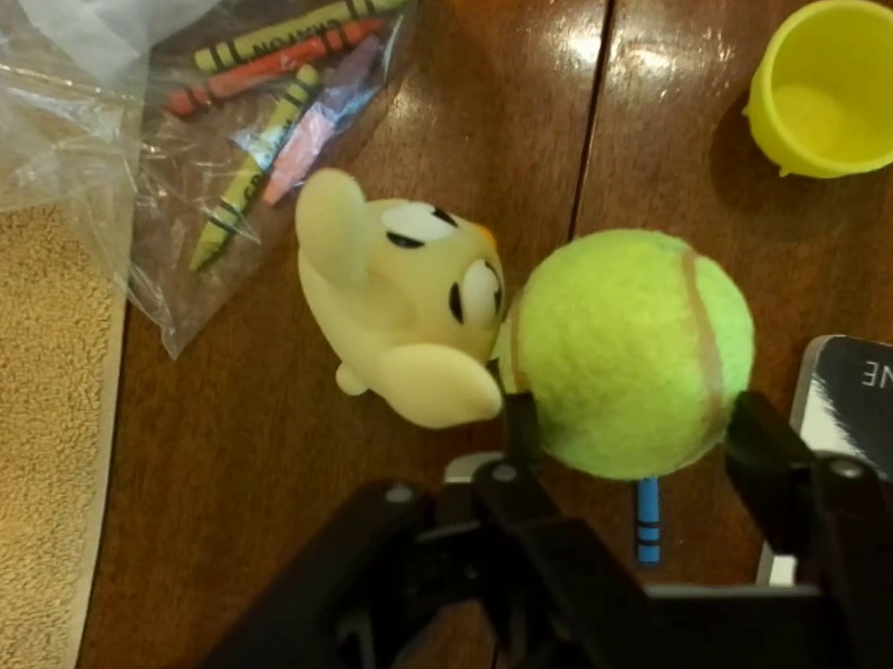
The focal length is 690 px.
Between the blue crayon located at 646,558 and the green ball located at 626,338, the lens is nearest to the green ball.
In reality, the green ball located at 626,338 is 54 mm wide.
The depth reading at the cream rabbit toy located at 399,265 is 162 mm.
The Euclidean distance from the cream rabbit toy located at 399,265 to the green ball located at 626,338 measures 56 mm.
